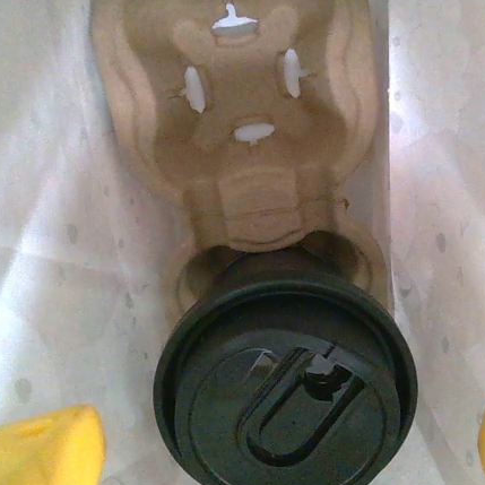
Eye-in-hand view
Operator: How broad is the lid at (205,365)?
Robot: 7.6 centimeters
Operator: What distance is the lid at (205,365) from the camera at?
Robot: 12.5 centimeters
